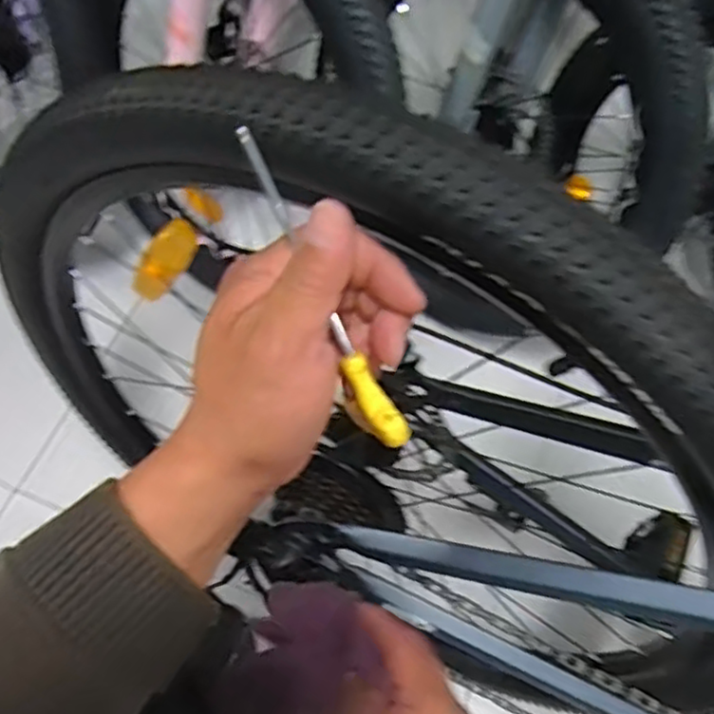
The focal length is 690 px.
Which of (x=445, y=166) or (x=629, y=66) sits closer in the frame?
(x=445, y=166)

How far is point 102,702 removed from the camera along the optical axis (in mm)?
276

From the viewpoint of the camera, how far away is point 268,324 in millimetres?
257

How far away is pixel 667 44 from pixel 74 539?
2.041 ft

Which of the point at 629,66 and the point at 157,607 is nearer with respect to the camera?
the point at 157,607

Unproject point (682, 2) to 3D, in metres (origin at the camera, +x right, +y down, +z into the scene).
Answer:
(0.286, -0.312, 0.611)

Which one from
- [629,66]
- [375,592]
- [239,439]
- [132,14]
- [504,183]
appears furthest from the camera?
[132,14]

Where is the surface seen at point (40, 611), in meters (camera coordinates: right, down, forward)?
(-0.117, 0.094, 0.257)

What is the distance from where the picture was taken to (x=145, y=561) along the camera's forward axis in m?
0.27

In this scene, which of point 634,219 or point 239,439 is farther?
point 634,219

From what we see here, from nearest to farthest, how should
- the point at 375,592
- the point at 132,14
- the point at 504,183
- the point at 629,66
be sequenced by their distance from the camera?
1. the point at 504,183
2. the point at 375,592
3. the point at 629,66
4. the point at 132,14

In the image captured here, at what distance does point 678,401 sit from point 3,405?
1698 millimetres

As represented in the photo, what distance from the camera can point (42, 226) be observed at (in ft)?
1.48

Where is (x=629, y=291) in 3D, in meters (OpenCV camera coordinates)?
(0.109, -0.027, 0.279)

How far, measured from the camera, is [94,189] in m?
0.39

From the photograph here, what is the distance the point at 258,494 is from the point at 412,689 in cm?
15.6

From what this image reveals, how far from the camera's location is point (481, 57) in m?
0.68

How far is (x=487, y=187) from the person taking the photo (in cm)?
34.9

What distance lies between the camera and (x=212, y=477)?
27.0 centimetres

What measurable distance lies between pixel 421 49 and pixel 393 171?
504 millimetres

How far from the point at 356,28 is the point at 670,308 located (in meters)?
0.46

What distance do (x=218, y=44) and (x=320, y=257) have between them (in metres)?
0.59

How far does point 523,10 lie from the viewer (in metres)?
0.73
